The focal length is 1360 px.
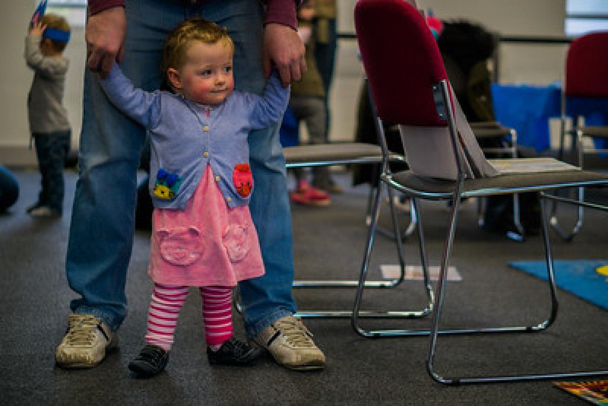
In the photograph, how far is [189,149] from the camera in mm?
2635

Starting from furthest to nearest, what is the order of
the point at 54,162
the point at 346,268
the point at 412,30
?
the point at 54,162, the point at 346,268, the point at 412,30

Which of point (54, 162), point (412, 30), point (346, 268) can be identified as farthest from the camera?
point (54, 162)

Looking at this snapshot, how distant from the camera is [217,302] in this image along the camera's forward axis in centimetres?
275

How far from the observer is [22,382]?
254cm

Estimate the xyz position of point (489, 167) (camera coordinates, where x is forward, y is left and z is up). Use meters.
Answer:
(2.77, -0.38, 0.07)

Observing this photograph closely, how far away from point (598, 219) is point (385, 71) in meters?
4.18

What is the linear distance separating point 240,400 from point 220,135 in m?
0.54

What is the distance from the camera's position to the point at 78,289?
2.80 metres

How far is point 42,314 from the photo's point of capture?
3.43 meters

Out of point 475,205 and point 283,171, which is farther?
point 475,205

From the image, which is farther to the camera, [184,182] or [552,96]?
[552,96]

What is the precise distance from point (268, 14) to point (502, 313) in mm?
1284

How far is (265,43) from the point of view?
110 inches

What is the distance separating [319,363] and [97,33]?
2.59ft

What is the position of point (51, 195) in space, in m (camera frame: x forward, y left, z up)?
(6.60, 1.22, 0.03)

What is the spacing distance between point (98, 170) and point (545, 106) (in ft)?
17.8

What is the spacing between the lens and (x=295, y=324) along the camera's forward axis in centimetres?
286

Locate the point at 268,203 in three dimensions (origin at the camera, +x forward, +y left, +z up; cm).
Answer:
(291, 8, 0)

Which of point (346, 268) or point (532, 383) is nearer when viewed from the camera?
point (532, 383)

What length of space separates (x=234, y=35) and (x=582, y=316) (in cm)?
137

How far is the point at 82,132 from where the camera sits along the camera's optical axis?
9.23 feet

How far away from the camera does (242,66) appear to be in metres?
2.82
